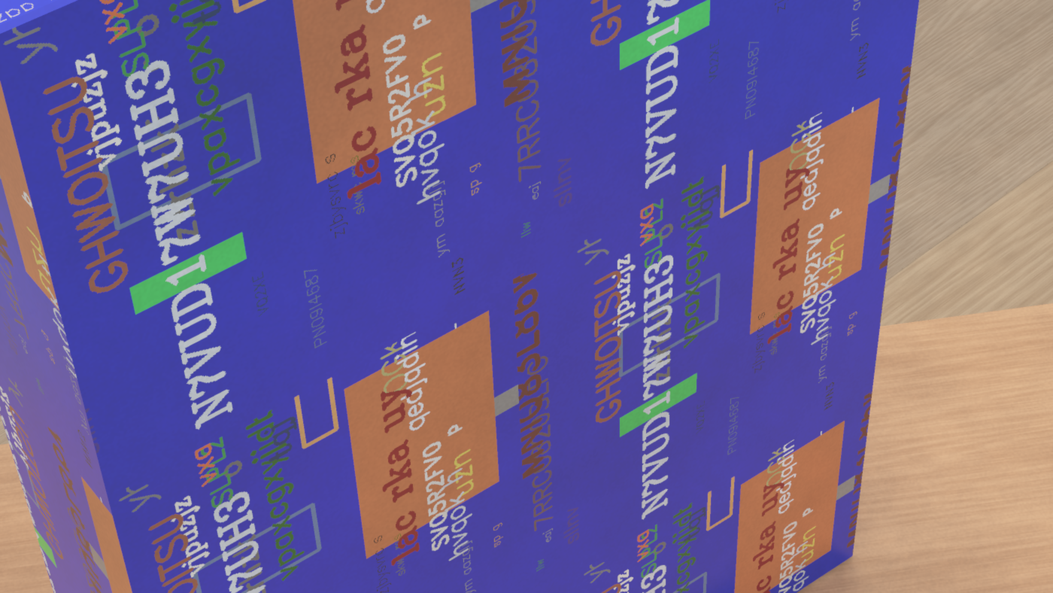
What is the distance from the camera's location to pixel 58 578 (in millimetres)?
450

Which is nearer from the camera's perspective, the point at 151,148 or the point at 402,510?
the point at 151,148

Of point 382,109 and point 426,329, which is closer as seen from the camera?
point 382,109

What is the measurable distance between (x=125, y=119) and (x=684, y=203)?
0.14m

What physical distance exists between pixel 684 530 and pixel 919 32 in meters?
1.86

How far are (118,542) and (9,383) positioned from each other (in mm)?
39

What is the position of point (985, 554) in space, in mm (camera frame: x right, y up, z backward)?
(120, -67, -570)

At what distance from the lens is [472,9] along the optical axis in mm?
363

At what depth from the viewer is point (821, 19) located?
42.5 centimetres

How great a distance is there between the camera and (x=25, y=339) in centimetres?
37.4

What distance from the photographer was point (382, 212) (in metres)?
0.38

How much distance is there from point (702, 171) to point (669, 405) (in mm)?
64

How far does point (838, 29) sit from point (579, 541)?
0.13m

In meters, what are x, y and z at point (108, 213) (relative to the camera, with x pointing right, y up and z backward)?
(-0.065, 0.013, -0.339)

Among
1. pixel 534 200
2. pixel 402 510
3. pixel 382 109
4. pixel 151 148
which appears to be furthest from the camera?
pixel 402 510

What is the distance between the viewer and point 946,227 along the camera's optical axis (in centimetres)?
209.0

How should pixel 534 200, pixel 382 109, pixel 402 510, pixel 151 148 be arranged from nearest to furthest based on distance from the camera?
pixel 151 148
pixel 382 109
pixel 534 200
pixel 402 510

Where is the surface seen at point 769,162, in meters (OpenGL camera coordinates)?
(0.049, 0.027, -0.442)

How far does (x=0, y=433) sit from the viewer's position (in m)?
1.94

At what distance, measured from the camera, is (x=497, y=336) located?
16.52 inches

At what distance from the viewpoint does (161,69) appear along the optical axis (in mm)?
329

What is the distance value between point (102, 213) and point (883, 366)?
327mm

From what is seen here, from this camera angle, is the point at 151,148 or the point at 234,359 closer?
the point at 151,148
